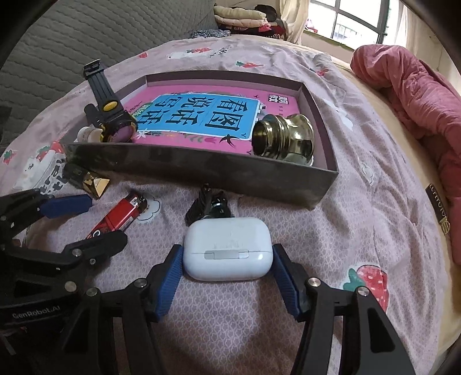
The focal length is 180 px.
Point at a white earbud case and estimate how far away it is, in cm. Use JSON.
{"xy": [228, 248], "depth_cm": 10.5}
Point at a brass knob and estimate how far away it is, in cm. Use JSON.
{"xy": [284, 138], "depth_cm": 10.6}
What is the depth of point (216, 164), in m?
0.12
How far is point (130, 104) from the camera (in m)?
0.23
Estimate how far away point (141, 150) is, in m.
0.12
